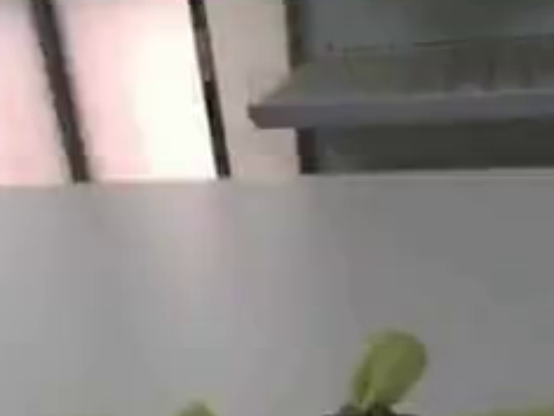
- the depth at the spot at pixel (19, 38)?
- Roughly 202.8 centimetres.
- Tell me the depth offset from the spot at pixel (524, 318) to the spot at pixel (449, 29).
- Roughly 107.7 centimetres farther from the camera.
- What is the depth value of the spot at pixel (402, 210)?
- It's 54.5 centimetres away.
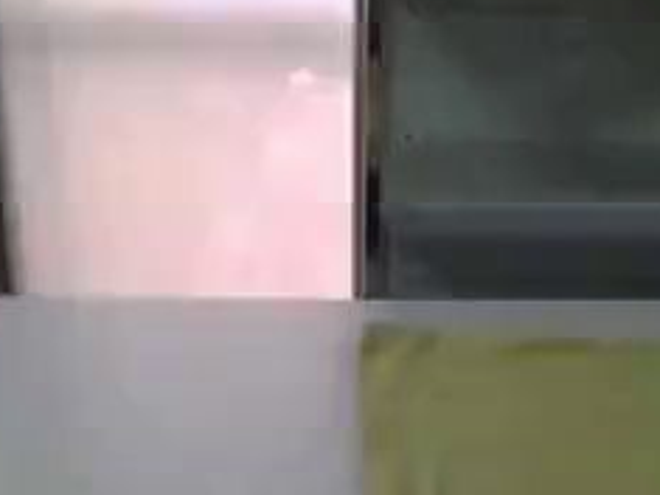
- the depth at the spot at pixel (574, 60)?
- Roughly 146.3 centimetres.
- Tell me the depth offset from the spot at pixel (7, 459) to the spot at pixel (619, 293).
- Roughly 110.6 centimetres farther from the camera.
- What is the depth value of the spot at pixel (301, 203)?
- It's 173.8 centimetres away.
